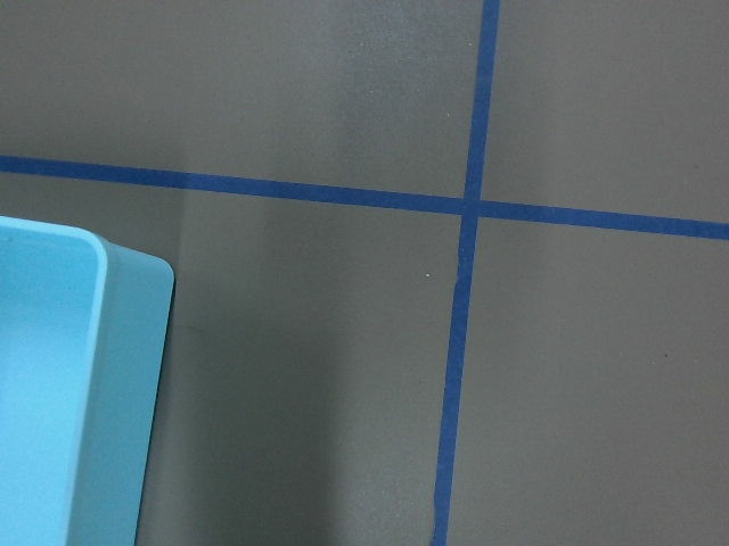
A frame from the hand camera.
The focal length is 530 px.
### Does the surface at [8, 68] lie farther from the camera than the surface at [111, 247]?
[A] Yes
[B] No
[A]

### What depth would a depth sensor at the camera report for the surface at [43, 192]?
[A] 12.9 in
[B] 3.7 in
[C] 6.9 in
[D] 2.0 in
[A]

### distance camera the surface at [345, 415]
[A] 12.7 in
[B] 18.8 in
[A]

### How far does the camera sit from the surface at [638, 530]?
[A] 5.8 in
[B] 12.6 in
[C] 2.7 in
[B]

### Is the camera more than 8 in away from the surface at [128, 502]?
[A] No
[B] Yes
[B]

